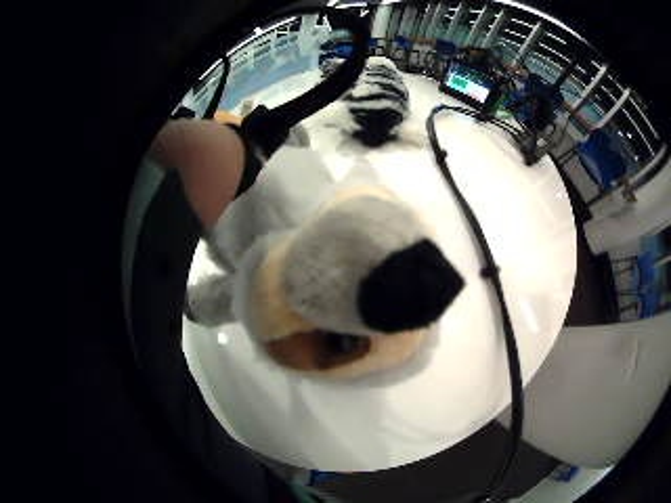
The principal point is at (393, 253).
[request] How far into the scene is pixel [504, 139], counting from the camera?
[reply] 20.9 cm
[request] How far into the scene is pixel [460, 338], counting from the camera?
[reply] 10.1 cm
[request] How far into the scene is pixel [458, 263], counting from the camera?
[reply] 12.0 cm
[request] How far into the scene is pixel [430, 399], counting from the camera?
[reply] 8.5 cm
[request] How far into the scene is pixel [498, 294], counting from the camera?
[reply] 10.2 cm
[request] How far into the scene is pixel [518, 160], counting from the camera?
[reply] 19.2 cm
